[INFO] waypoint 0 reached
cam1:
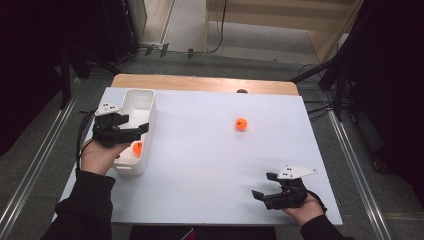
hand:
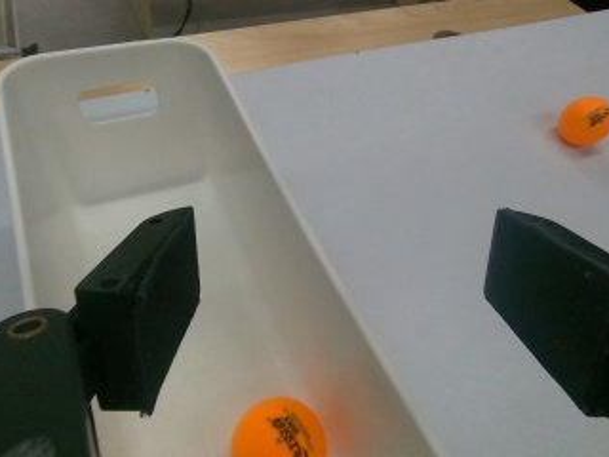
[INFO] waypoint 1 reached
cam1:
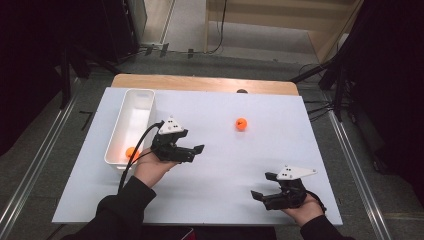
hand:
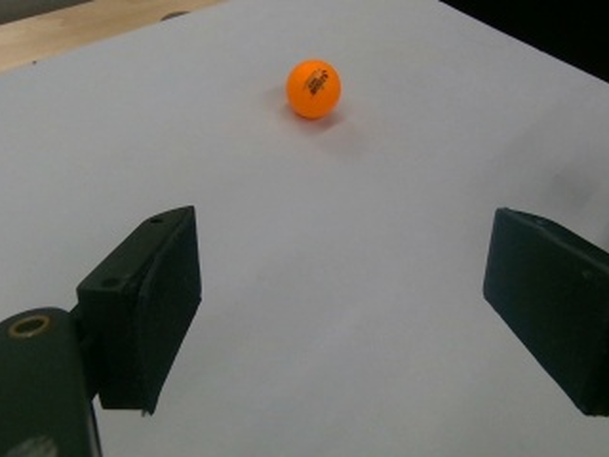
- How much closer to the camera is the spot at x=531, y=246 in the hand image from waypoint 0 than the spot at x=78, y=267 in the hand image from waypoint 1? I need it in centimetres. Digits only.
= 12.8
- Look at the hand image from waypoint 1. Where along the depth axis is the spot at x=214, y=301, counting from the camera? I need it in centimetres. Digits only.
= 21.3
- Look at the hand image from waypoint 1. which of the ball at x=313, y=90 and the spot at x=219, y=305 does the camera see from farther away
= ball at x=313, y=90
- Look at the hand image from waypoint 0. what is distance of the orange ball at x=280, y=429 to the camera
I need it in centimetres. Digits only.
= 18.0
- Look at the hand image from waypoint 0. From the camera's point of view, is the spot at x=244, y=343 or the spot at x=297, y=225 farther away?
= spot at x=244, y=343
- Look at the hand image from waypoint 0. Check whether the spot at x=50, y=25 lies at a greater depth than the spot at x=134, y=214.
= yes
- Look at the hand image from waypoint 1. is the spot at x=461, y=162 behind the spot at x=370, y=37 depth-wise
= no
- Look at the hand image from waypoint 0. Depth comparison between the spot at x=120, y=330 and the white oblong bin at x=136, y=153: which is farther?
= white oblong bin at x=136, y=153
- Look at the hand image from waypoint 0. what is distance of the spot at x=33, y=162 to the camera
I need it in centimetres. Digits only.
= 19.9
